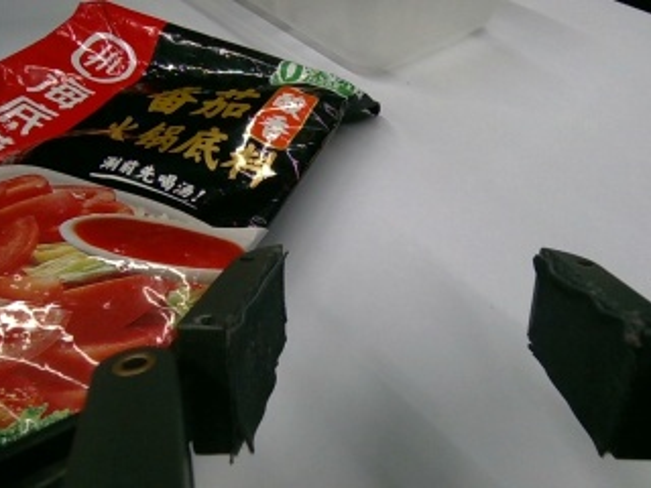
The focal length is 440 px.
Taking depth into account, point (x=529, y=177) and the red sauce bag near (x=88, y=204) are 183 millimeters apart.
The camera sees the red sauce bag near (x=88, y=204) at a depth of 145 millimeters.
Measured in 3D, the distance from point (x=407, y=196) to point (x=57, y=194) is 130 millimeters.
